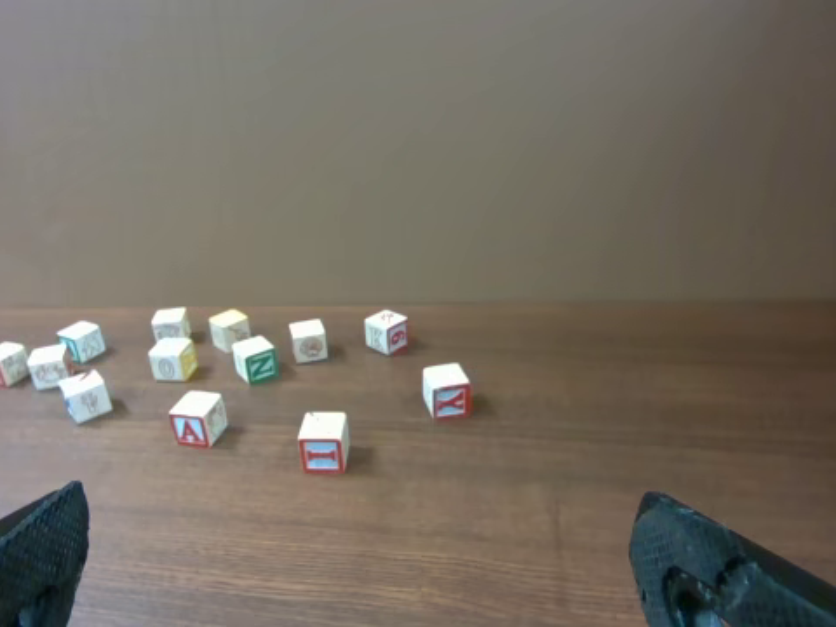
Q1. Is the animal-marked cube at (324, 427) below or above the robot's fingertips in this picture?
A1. In the picture, the animal-marked cube at (324, 427) is above the robot's fingertips.

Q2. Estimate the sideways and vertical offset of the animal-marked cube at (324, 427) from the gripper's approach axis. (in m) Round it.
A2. Shift 0.03 meters left and 0.16 meters down.

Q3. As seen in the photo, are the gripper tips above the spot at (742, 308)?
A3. No.

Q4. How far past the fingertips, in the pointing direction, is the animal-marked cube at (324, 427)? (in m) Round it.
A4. Around 0.25 meters.

